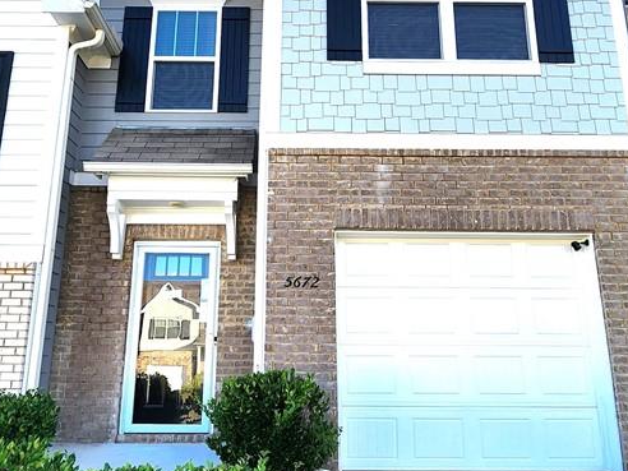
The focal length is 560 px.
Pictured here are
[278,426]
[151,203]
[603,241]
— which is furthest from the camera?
[151,203]

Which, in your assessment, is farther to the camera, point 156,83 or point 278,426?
point 156,83

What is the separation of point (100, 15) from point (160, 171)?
2.23 meters

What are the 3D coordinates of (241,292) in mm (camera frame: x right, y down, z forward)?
(-897, 698, 6901)

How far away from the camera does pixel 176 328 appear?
6915 millimetres

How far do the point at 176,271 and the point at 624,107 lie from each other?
5544 millimetres

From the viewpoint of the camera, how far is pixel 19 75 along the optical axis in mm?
6758

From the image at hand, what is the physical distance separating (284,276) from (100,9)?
4.76 metres

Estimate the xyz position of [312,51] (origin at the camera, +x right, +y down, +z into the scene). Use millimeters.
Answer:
(-34, -2048, 6213)

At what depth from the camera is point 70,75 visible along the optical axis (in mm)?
6911

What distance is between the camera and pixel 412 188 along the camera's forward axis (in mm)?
5889

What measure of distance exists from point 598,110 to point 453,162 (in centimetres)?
176

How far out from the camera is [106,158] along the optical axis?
21.6 feet

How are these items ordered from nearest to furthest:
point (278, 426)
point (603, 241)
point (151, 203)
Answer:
point (278, 426) → point (603, 241) → point (151, 203)

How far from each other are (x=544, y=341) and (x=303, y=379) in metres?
2.68

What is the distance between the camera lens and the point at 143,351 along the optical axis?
6.86 m

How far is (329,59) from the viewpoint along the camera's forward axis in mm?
6211

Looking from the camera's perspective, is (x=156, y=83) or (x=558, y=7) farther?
(x=156, y=83)

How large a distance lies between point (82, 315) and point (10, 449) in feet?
13.6

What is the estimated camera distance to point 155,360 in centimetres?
685

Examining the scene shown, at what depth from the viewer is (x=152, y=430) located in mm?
6627

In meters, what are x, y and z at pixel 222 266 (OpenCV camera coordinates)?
(-1.15, 0.38, 7.00)
